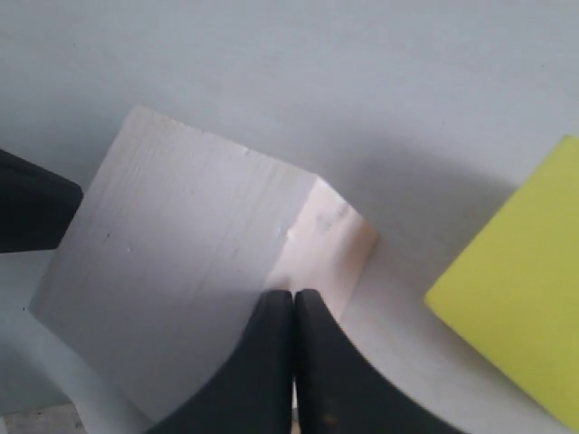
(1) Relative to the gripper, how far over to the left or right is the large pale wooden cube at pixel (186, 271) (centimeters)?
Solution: left 3.1
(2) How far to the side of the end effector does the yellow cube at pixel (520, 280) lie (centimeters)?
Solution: right 5.8
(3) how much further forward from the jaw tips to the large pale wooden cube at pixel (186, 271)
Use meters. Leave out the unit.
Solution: 0.013
